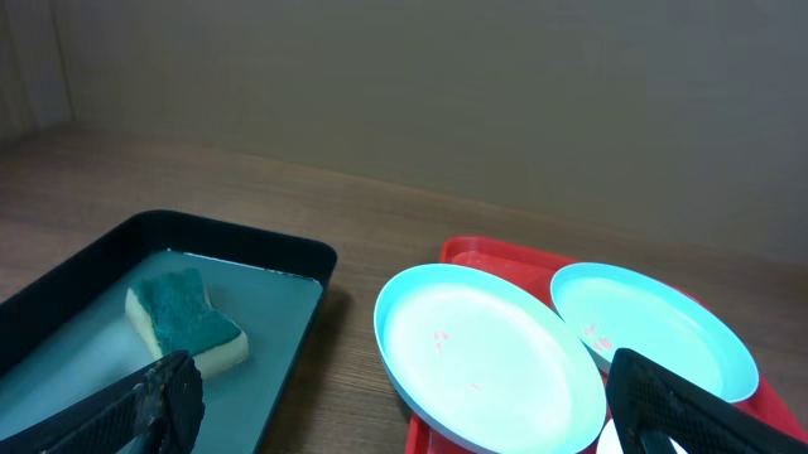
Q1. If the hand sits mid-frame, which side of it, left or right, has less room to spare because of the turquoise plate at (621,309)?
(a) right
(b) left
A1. a

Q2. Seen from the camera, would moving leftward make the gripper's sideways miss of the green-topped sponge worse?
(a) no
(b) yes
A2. a

